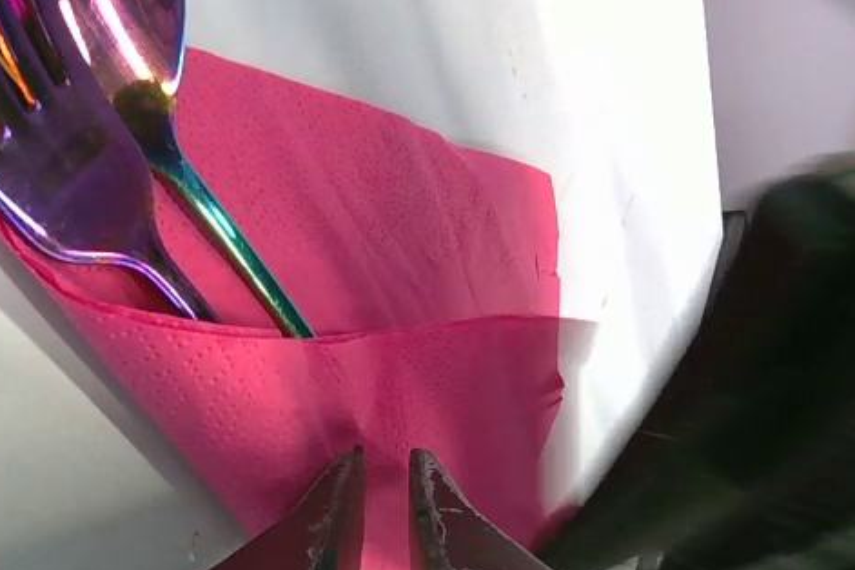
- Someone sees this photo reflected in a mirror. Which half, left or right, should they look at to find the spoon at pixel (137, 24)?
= right
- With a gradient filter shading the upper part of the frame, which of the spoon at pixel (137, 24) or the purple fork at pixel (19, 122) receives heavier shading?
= the spoon
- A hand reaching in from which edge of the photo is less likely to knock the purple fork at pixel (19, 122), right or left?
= right
